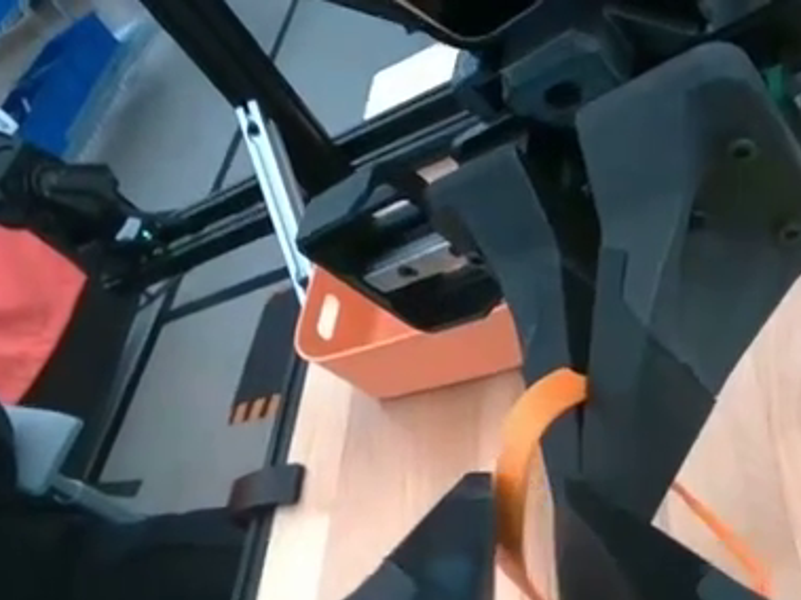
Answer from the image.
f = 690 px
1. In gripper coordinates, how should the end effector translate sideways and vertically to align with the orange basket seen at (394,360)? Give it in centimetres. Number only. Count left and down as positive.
(4.9, 6.1)
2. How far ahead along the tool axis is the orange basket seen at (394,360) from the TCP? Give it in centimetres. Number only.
25.2
